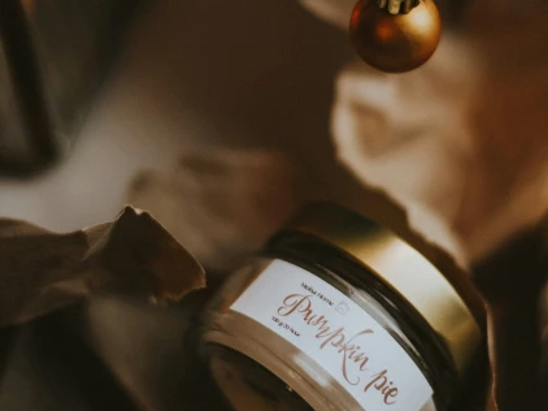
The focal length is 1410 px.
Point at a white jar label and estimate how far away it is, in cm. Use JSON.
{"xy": [338, 342], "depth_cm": 38.0}
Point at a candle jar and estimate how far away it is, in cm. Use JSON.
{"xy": [339, 350], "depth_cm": 37.9}
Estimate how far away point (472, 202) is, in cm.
42.9
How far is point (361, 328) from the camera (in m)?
0.384
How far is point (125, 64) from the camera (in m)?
0.455
